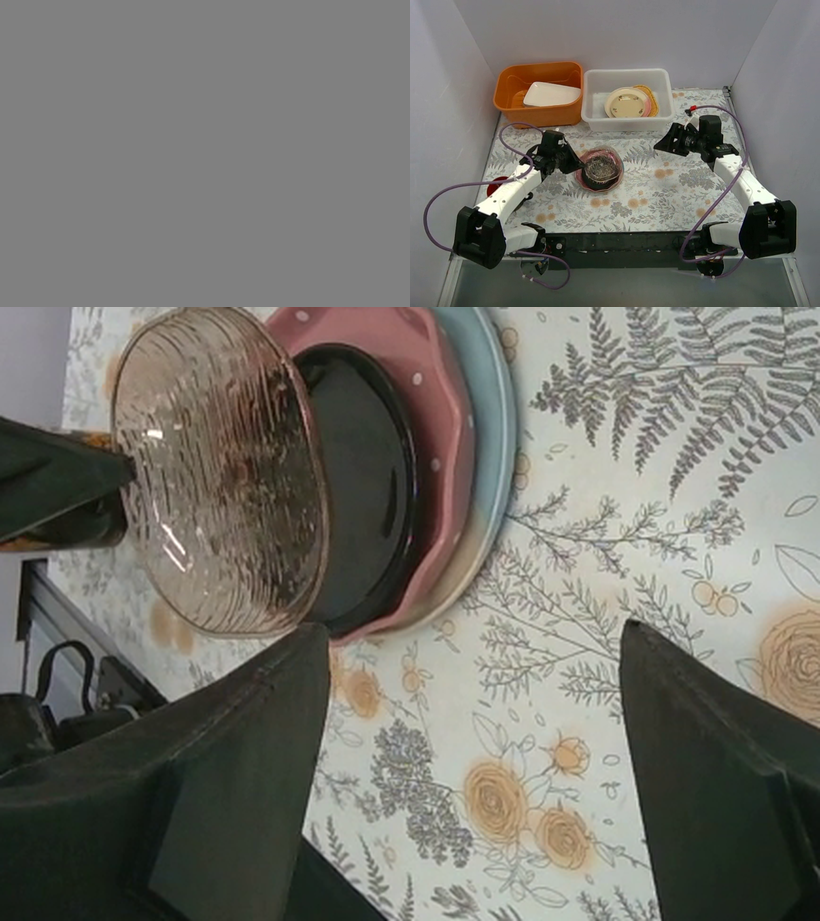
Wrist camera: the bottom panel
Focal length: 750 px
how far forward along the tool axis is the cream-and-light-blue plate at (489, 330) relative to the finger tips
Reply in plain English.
The remaining forward travel before the fingers are even with the cream-and-light-blue plate at (489, 330) is 21.2 centimetres.

